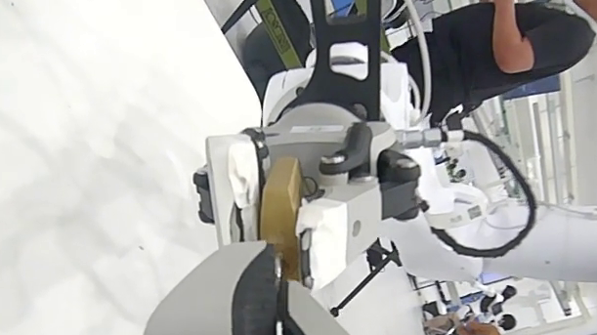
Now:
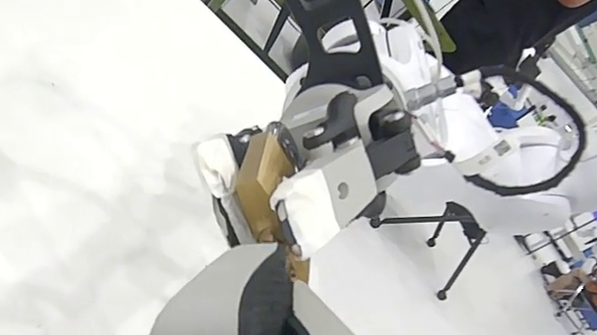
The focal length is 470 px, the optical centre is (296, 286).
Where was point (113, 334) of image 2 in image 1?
[30, 304]
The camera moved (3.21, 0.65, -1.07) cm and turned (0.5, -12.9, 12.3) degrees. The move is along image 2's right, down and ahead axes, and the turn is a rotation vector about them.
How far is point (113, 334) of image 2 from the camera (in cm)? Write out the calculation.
Match in image 1: (30, 304)
Lens distortion: small
Corrected for the turn = (30, 304) rotated by (-0.5, 12.9, -12.3) degrees = (164, 347)
Parallax in x = 164 - 113 = 51 px
Pixels from centre = 164 - 296 = -132 px
Depth = (focal length × move right - pixels from centre × move ahead) / parallax = (470 × 3.21 - (-132) × (-1.07)) / 51 = (1508.7 - 141.24) / 51 = 1367.46 / 51 = 26.8 cm
